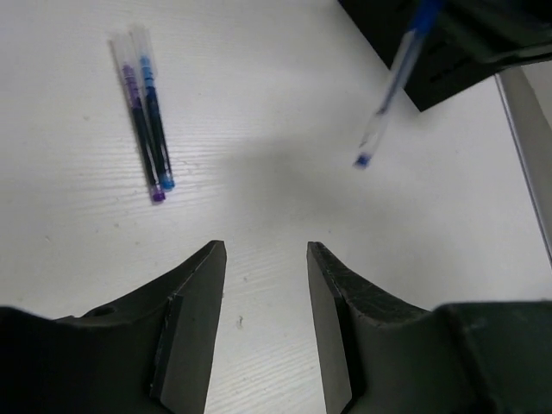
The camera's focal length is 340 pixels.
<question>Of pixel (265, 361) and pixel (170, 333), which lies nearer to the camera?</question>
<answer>Pixel (170, 333), I think.</answer>
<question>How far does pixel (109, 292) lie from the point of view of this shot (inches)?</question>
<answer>Looks like 9.4 inches.</answer>
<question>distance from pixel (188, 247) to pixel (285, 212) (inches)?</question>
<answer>approx 3.9 inches</answer>
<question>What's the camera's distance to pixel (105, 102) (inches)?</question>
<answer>It's 10.3 inches away.</answer>
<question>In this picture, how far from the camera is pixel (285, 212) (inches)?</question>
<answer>Pixel (285, 212) sits about 12.7 inches away.</answer>
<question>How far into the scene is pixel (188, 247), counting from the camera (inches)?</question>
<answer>About 10.7 inches.</answer>
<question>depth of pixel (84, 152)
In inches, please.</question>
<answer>The camera is 9.7 inches from pixel (84, 152).</answer>
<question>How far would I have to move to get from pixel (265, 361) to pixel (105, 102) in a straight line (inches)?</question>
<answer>That's roughly 9.7 inches.</answer>
